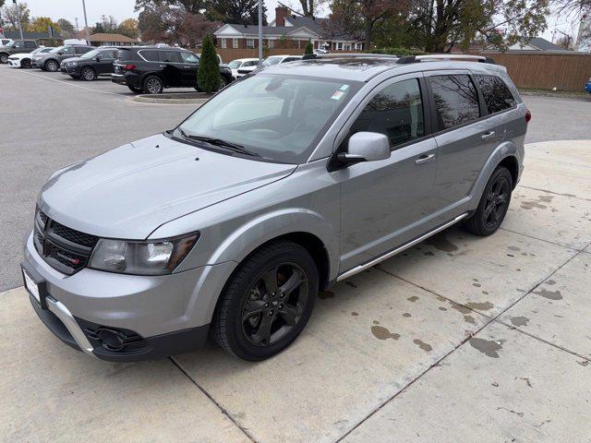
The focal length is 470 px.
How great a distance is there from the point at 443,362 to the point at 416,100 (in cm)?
196

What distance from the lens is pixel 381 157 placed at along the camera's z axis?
9.48 ft

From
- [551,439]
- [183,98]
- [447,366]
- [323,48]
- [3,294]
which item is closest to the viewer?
[551,439]

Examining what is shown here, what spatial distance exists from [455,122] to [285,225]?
2.14 m

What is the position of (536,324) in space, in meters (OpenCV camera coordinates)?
(1.72, 0.74, 3.37)

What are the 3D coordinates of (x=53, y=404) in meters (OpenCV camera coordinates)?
(-1.31, 0.99, 2.54)

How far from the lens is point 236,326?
8.65ft

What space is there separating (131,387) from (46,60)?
32.8 meters

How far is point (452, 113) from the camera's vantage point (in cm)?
402

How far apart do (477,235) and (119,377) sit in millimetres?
3733

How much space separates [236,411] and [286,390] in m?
0.31

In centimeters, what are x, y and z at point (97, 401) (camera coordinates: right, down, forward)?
(-108, 99, 257)

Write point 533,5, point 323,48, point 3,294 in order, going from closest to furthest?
point 3,294, point 533,5, point 323,48

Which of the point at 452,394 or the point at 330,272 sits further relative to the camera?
the point at 330,272

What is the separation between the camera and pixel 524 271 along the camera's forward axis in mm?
4176

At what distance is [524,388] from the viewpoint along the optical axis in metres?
2.73

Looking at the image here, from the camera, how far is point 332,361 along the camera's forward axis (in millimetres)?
2928

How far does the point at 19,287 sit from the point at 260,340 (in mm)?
2144

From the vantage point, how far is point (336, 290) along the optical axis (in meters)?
3.80

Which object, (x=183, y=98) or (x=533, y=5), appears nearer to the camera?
(x=183, y=98)

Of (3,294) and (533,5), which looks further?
(533,5)

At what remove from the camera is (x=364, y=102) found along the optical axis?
3.19m

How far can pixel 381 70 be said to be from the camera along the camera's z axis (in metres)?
3.43
